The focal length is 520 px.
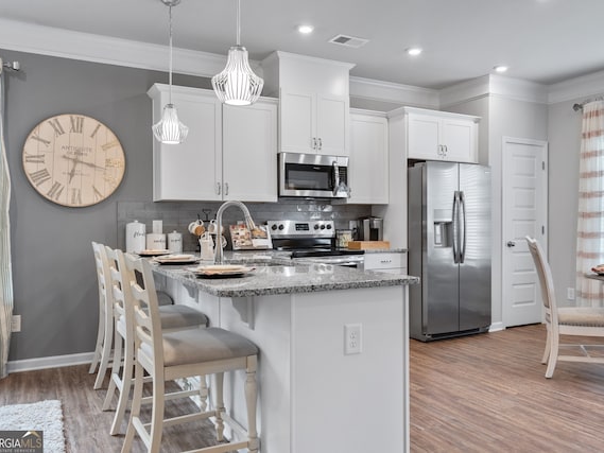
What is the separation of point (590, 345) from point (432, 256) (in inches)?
60.3

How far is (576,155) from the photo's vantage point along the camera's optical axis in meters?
5.57

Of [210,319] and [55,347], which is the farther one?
[55,347]

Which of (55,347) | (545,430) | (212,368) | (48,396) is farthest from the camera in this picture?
(55,347)

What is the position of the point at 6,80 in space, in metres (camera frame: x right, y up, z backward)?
(-2.27, 1.13, -4.03)

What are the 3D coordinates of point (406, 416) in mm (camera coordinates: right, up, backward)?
(449, -819, -2216)

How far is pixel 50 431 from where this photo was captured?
2.79 metres

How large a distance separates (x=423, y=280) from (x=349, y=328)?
120 inches

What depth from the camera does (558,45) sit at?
4490 millimetres

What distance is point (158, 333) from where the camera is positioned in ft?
6.74

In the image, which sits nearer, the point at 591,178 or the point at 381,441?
the point at 381,441

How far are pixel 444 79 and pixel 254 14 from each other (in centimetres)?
259

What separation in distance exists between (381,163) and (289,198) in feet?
3.48

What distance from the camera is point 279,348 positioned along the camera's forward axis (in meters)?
2.06

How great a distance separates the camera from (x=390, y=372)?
2.17 m

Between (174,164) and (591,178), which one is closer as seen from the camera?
(174,164)

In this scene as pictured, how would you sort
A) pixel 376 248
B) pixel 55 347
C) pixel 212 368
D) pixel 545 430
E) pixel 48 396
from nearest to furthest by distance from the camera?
1. pixel 212 368
2. pixel 545 430
3. pixel 48 396
4. pixel 55 347
5. pixel 376 248

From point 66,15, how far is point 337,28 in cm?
202

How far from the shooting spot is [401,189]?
519cm

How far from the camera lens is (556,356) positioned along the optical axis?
3.72m

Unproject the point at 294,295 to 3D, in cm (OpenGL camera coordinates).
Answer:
(-3, -26, -195)

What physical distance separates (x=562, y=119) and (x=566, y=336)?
2.42m

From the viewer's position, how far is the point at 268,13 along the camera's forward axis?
3.77m
